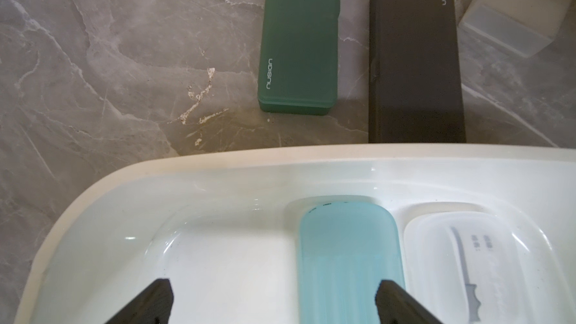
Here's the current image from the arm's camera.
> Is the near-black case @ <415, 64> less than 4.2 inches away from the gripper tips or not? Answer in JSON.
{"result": false}
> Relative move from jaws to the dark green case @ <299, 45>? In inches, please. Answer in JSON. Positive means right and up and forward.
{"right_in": 1.0, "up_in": 3.7, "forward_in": 6.2}
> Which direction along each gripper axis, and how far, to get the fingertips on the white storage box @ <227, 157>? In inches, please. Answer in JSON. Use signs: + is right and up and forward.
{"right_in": -0.9, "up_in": 1.6, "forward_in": 1.7}
